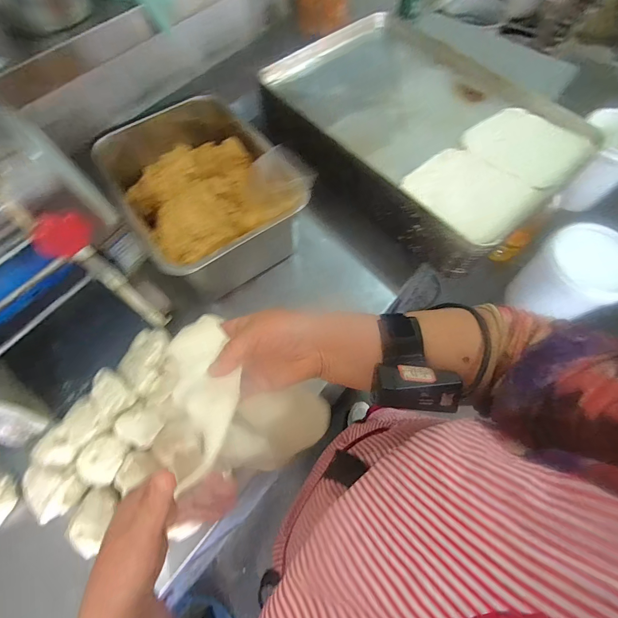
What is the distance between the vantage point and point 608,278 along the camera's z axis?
129.4 centimetres

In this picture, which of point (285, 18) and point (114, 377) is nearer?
point (114, 377)

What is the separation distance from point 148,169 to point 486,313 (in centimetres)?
58.8

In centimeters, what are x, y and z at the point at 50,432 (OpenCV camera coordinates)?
(-37.6, 17.9, 49.1)

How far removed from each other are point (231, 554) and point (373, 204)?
3.846 ft

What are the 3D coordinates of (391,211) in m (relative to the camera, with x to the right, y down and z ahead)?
(0.153, -0.182, 0.616)

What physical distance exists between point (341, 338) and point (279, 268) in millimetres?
402

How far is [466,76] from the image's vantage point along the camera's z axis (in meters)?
0.743

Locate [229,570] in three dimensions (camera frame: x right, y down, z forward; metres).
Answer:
(-0.255, 0.841, 1.083)

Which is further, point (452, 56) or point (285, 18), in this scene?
point (285, 18)

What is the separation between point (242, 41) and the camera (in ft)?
3.180

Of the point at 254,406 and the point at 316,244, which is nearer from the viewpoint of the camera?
the point at 254,406

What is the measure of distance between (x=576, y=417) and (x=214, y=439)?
24.4 cm

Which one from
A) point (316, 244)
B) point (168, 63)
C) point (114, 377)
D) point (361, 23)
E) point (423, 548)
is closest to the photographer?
point (423, 548)

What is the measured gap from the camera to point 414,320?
30.1 cm

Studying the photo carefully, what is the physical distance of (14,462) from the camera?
20.62 inches

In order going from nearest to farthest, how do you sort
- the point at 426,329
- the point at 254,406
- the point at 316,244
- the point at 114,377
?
the point at 426,329, the point at 254,406, the point at 114,377, the point at 316,244

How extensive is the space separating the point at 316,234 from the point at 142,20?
429mm

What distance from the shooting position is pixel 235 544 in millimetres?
1122

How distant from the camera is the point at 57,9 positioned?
1.540 feet

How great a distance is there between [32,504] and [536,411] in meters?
0.612

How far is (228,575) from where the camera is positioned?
3.528 feet

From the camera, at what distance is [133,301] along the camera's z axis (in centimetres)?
50.9
